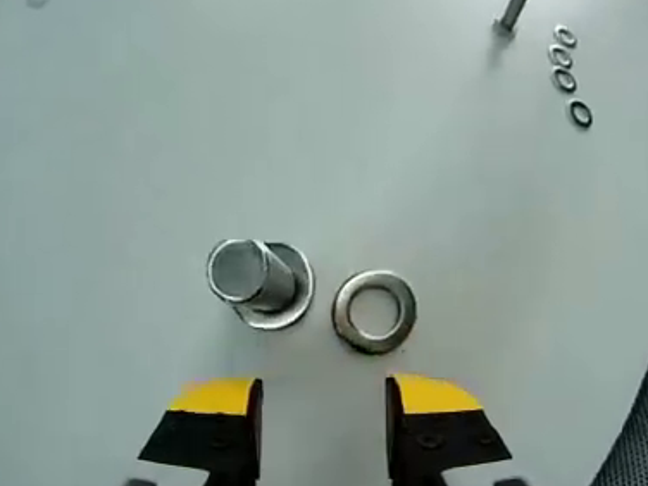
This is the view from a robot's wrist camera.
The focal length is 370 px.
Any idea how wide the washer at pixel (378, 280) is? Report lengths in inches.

1.4 inches

